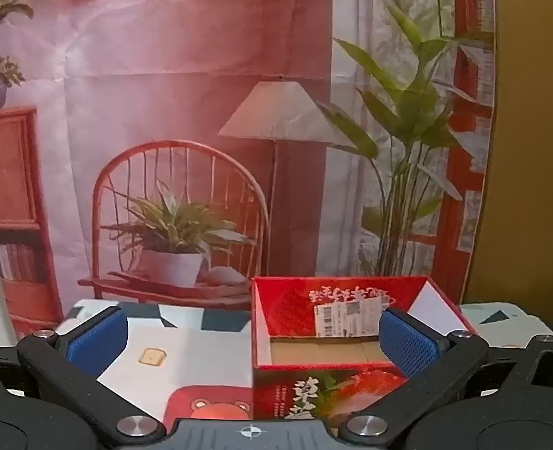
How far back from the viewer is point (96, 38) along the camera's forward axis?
2.284ft

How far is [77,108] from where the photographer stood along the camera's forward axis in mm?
742

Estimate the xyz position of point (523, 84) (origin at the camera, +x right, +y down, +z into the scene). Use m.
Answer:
(0.557, -0.306, 0.703)

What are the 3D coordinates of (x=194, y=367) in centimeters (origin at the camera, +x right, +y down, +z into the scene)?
(-12.8, 22.6, 58.0)

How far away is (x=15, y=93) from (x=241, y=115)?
540mm

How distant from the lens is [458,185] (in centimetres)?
81.6

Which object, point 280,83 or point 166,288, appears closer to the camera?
point 280,83

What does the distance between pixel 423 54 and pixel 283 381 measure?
2.249 feet

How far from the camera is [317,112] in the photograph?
0.76 metres

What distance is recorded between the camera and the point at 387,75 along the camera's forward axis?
740 mm

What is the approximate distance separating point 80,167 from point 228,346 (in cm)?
50.9

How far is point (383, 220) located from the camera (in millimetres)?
842

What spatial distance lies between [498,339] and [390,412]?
742 mm

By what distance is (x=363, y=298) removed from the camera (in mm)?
631

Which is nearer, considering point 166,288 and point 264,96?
point 264,96

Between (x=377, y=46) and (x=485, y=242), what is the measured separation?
1.703 ft

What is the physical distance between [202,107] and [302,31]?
0.840ft

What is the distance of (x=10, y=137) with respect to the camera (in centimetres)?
74.7

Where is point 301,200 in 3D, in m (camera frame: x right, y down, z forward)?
(0.052, -0.051, 0.826)

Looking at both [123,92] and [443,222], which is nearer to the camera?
[123,92]

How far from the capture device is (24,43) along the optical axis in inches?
26.86
